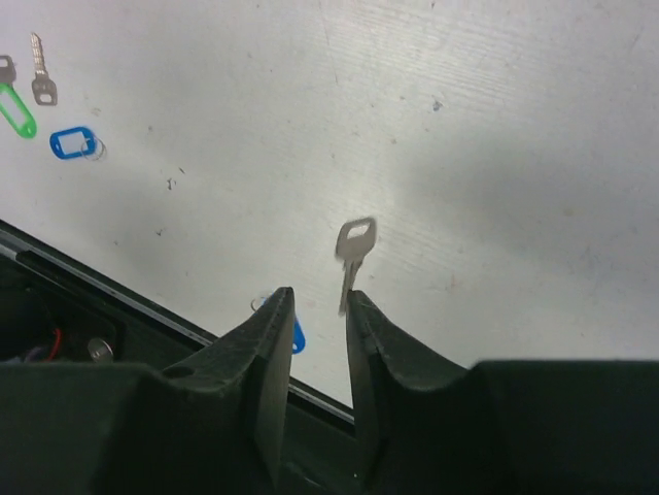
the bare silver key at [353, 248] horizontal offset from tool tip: right 0.020 metres
